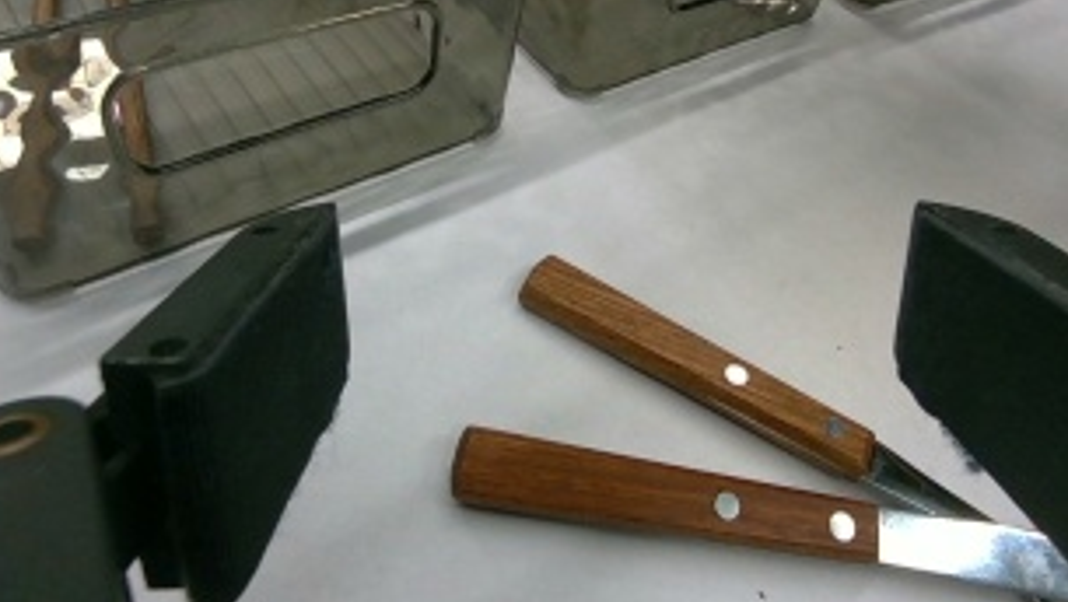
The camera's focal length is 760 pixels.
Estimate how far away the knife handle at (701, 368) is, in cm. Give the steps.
Real size ~ 9.7 cm
Edge pixels: (531, 277), (870, 460)
Size in the image = sqrt((870 - 531)**2 + (460 - 277)**2) = 385 px
Depth = focal length * real size / size in the image = 760 * 9.7 / 385 = 19.1 cm
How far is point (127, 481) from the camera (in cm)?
6.4
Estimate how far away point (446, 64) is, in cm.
22.1
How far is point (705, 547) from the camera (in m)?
0.177
